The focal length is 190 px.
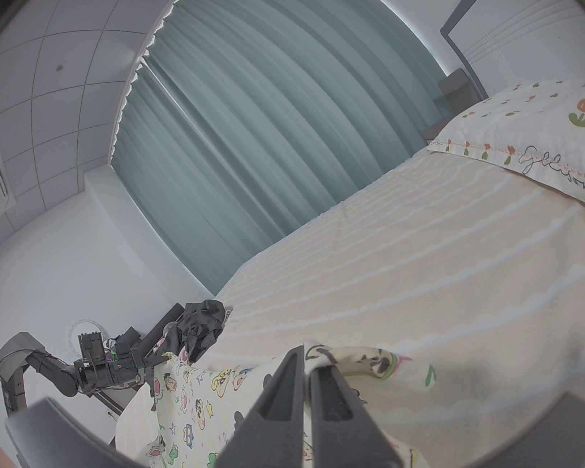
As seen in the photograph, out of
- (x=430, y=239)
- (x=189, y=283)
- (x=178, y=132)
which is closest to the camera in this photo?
(x=430, y=239)

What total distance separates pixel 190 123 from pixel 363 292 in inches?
75.36

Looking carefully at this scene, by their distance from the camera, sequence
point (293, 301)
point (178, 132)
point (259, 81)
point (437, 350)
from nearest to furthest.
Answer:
point (437, 350), point (293, 301), point (259, 81), point (178, 132)

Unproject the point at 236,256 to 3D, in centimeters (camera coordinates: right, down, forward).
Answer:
(-60.3, 23.5, 195.9)

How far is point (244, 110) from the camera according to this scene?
4.120 feet

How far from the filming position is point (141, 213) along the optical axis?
7.339 feet

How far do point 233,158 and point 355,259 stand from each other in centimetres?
141.4

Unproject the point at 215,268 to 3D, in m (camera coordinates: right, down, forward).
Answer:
(-0.955, 0.410, 2.188)

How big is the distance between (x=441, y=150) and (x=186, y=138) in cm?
190.9

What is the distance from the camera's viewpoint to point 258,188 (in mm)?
1515

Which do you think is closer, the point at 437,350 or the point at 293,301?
the point at 437,350

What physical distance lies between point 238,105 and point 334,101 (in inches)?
28.07

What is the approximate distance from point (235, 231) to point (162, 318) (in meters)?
1.622

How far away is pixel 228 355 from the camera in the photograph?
41.1 cm

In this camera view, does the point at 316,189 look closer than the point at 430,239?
No

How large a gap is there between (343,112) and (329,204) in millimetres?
640

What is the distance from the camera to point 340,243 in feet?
1.767

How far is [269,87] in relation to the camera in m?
1.126

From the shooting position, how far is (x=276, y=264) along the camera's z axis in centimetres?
82.9

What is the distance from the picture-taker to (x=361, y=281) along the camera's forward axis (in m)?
0.320

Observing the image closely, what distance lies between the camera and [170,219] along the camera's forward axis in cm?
207.1

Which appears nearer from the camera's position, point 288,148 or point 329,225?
point 329,225

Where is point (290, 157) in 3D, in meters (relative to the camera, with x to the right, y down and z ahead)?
(-0.016, -0.553, 1.317)
